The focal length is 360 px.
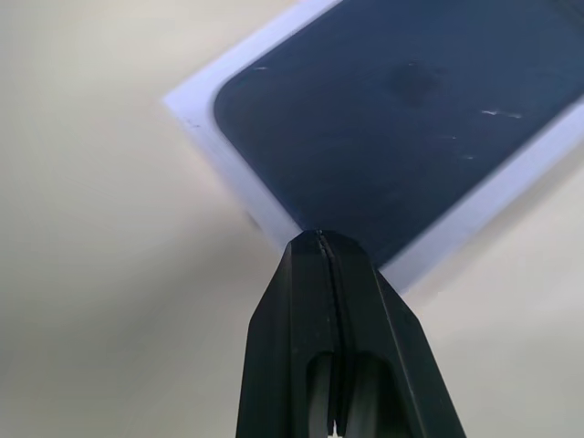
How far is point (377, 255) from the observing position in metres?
0.098

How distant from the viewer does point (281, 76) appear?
0.358ft

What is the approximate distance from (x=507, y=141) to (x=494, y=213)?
22 millimetres

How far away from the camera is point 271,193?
101 millimetres

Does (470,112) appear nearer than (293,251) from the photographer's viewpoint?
No

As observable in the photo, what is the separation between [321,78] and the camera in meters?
0.108

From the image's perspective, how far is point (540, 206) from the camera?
12.0cm

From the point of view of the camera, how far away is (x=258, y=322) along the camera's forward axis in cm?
6.6

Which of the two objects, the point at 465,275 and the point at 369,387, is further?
the point at 465,275

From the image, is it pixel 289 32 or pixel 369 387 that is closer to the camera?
pixel 369 387

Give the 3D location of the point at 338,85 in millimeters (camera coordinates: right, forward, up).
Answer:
(15, 107, 40)

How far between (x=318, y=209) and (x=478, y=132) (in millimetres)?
52

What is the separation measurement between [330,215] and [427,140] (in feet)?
0.117

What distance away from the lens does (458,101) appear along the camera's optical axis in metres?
0.105

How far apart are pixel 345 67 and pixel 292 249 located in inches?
2.49

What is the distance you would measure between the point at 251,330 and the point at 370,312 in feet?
0.071

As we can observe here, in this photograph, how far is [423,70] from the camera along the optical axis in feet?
0.352

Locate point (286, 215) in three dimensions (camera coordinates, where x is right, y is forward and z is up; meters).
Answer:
(0.000, 0.099, 0.001)

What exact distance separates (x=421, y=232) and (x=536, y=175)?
3.9 centimetres

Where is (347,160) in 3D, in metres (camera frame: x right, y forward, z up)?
(0.017, 0.102, 0.017)

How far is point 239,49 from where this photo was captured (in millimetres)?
112
